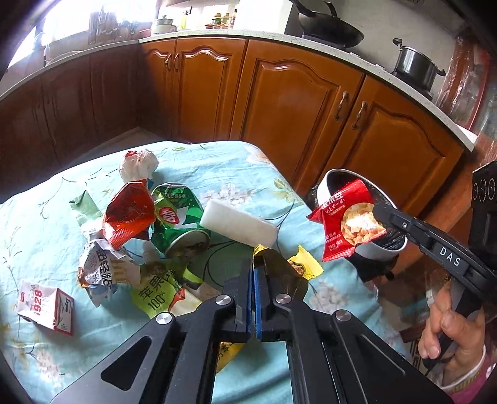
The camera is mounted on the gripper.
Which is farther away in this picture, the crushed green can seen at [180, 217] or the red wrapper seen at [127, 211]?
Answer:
crushed green can
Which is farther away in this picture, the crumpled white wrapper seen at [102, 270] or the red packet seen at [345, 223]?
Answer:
red packet
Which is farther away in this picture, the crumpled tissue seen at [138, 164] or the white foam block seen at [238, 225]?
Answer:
crumpled tissue
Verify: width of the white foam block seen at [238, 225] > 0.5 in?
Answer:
yes
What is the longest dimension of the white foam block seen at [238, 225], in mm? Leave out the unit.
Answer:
81
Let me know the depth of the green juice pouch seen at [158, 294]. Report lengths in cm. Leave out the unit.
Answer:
14.6
